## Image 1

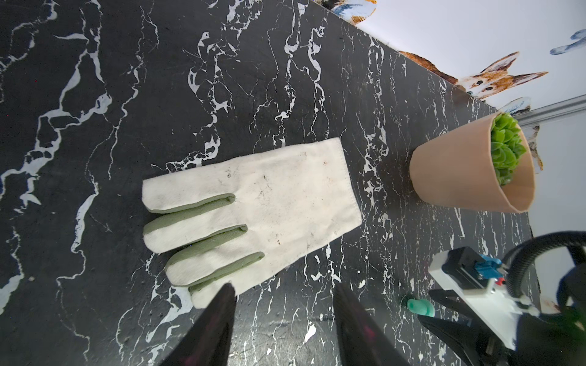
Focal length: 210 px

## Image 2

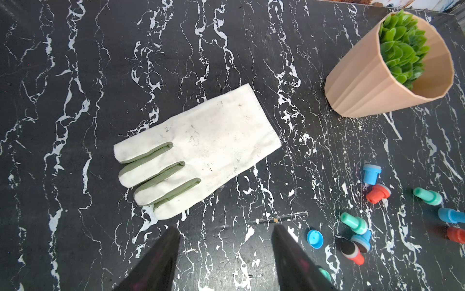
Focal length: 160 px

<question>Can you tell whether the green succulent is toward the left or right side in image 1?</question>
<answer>right</answer>
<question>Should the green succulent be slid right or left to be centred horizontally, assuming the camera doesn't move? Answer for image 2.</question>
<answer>left</answer>
